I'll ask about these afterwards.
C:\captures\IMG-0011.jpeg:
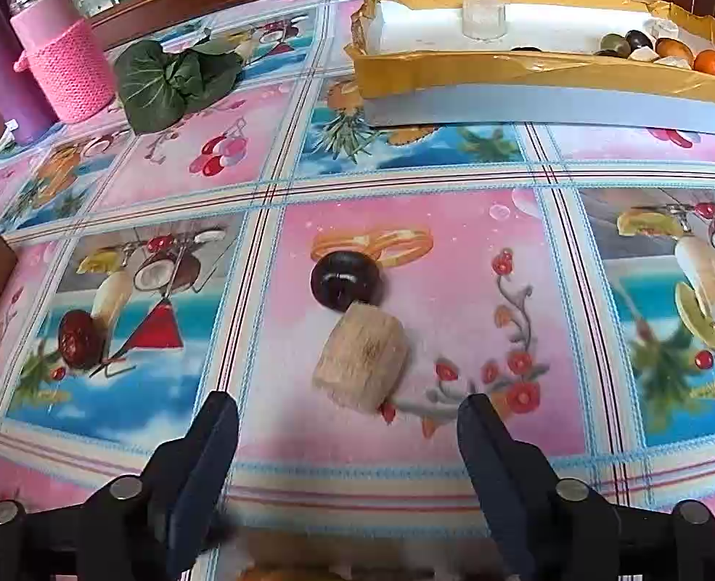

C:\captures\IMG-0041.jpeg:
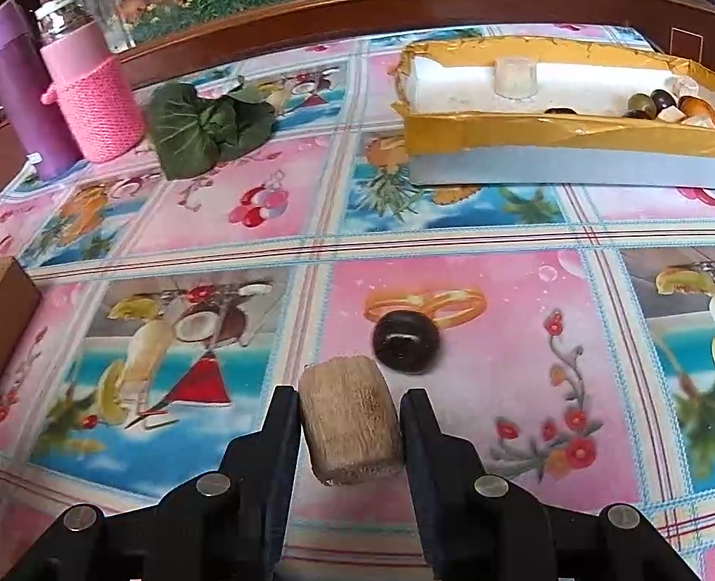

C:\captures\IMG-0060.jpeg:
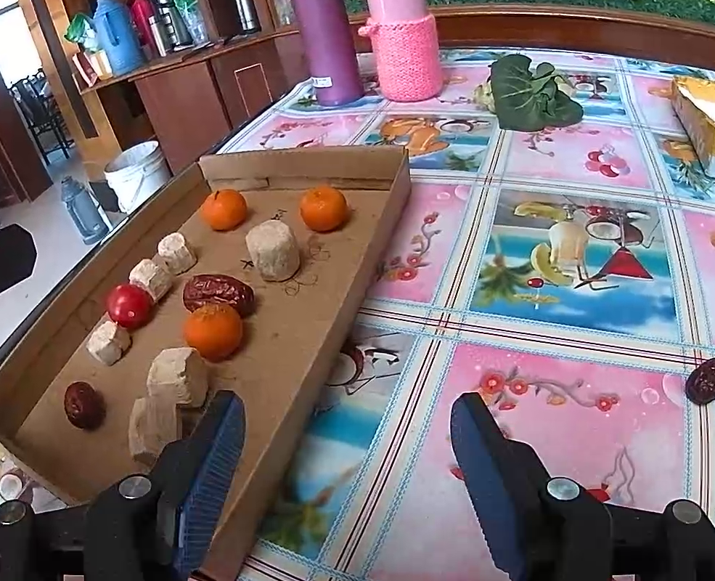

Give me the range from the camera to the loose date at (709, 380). I'd say 15.7cm.
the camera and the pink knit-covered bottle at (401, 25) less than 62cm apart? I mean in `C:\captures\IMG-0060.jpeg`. Yes.
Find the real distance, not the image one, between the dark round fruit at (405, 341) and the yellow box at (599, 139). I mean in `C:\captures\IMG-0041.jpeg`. About 16.0cm apart.
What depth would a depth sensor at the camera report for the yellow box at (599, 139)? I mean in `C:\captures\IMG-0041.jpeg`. It's about 20.9cm away.
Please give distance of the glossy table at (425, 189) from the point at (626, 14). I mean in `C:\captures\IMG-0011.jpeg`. Around 30.3cm, point to point.
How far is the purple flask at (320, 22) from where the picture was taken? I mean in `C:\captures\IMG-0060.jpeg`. It's 46.1cm away.
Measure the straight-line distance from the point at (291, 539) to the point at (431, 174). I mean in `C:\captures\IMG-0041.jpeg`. Approximately 20.1cm.
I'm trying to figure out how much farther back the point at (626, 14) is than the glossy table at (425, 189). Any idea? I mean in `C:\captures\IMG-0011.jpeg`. Around 8.1cm, I think.
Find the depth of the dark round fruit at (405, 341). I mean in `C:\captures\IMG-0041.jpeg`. It's roughly 16.5cm from the lens.
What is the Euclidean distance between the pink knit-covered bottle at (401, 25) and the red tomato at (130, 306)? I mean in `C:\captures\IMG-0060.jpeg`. Somewhere around 39.1cm.
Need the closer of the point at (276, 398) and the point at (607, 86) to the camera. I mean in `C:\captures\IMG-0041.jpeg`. the point at (276, 398)
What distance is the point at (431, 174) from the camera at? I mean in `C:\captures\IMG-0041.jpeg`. Approximately 24.9cm.
